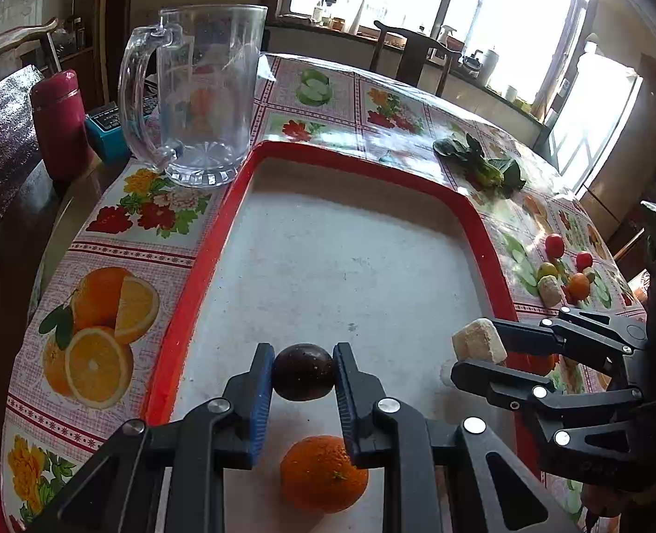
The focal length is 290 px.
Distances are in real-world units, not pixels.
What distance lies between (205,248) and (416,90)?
1.564ft

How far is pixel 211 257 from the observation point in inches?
5.81

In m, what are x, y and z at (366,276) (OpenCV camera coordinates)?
(0.026, 0.007, 0.193)

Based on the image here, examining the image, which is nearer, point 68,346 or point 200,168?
point 68,346

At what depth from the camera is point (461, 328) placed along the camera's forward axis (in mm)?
187

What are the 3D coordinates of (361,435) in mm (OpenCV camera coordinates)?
(10, 47, 70)

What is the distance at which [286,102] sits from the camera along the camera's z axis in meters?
0.319

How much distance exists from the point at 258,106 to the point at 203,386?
314 millimetres

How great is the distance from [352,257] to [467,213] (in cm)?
13.5

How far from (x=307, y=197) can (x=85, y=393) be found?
210 millimetres

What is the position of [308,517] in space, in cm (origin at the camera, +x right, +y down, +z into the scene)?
(-0.6, 11.5, 9.3)

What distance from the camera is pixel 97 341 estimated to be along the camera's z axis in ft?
0.382

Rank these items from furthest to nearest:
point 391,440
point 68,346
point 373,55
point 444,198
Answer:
point 373,55
point 444,198
point 68,346
point 391,440

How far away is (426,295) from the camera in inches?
7.77

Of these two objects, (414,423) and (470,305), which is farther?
(470,305)

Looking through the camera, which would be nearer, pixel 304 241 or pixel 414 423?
pixel 414 423

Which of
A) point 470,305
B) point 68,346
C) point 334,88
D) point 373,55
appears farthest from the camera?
point 373,55

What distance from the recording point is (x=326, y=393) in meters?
0.113

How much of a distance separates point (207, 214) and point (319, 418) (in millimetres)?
160

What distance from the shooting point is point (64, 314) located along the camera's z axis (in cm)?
11.7

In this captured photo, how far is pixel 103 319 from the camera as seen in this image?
0.126 meters

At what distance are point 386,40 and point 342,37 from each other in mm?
221

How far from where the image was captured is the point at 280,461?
10.9cm
